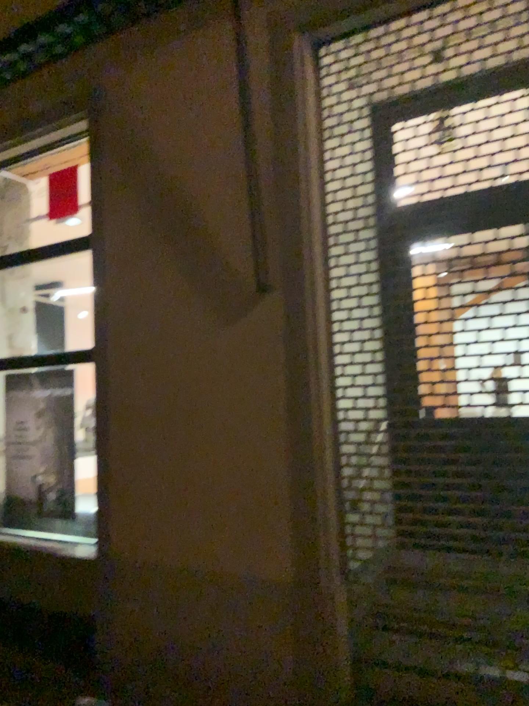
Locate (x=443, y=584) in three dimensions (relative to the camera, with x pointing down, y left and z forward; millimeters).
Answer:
(1190, -897, 2947)

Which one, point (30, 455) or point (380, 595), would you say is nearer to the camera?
point (380, 595)

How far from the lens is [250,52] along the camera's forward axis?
11.5 feet

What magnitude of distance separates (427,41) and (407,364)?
5.73 ft

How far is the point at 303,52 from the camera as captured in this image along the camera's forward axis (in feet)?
10.9

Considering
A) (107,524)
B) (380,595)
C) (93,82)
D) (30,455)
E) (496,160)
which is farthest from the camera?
(30,455)

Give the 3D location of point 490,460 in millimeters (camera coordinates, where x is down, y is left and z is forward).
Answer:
(559, -1102, 2873)

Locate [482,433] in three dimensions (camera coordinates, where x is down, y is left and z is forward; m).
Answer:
(0.43, -1.07, 2.90)

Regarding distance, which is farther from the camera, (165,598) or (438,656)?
(165,598)

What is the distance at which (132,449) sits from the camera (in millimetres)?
3816

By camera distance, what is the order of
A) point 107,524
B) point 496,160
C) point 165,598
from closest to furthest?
point 496,160
point 165,598
point 107,524

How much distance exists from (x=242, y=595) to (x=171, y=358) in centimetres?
145

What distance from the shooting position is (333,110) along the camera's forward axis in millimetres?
3377

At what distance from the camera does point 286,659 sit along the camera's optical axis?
3170 mm

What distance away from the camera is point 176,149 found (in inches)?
148

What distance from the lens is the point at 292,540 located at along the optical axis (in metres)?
3.20

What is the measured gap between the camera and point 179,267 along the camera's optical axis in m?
3.69

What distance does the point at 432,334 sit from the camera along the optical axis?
9.94 ft

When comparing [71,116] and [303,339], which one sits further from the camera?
[71,116]

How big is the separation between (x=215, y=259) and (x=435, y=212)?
4.23 feet

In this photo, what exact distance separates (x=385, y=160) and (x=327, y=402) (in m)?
1.35

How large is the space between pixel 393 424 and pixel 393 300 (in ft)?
2.15

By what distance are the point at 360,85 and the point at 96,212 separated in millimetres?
1937
